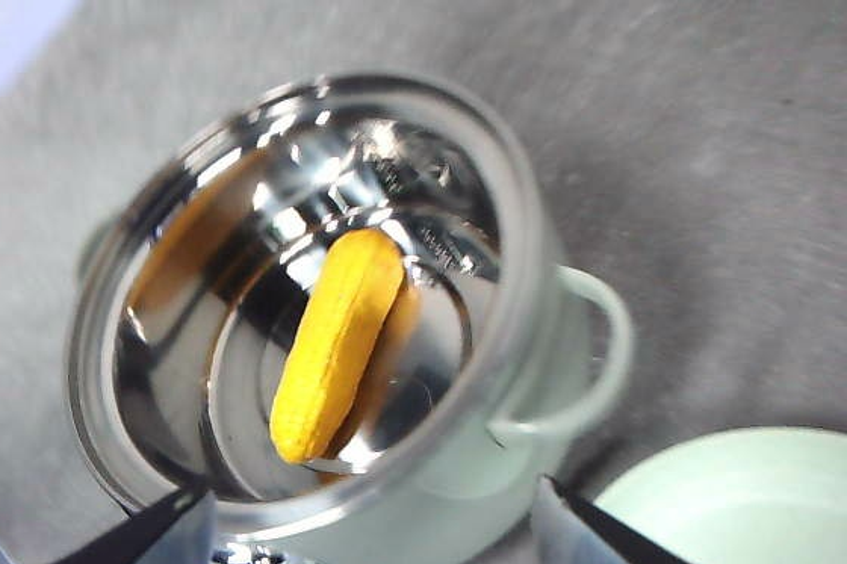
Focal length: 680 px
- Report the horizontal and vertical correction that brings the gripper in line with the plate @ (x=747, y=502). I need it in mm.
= 171 right, 101 down
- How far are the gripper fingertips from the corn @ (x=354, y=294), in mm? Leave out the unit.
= 235
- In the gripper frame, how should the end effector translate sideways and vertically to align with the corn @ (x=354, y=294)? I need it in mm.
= 10 left, 25 down
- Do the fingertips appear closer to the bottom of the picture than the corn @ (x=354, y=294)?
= yes
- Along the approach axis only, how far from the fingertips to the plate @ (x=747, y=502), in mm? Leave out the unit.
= 153
